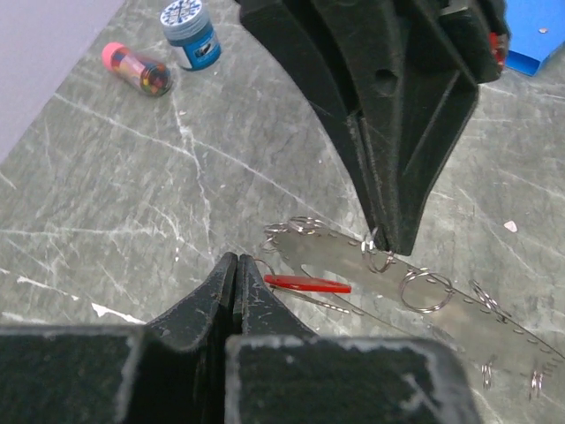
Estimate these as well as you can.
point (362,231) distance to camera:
0.36 m
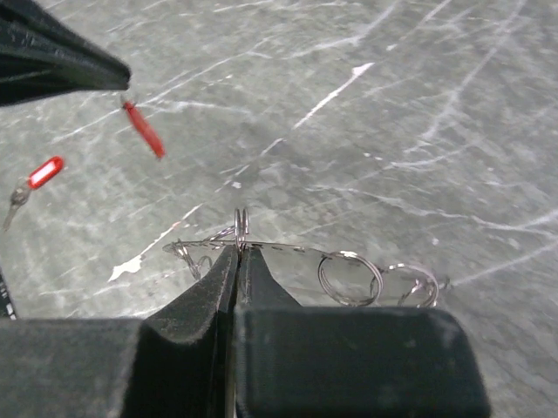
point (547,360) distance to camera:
0.26 m
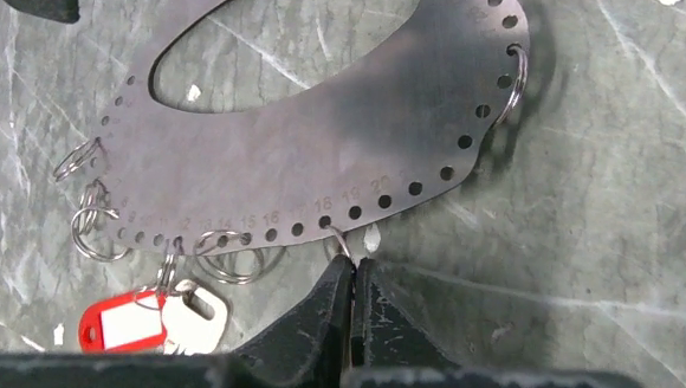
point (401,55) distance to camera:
0.16 m
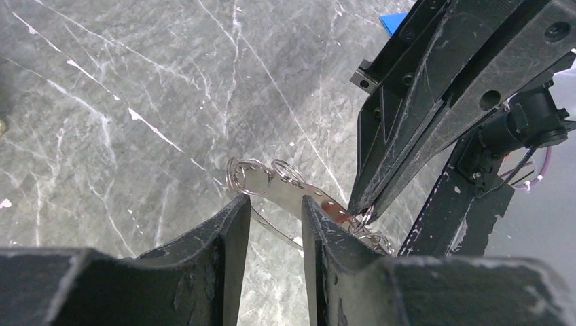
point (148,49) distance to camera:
0.45 m
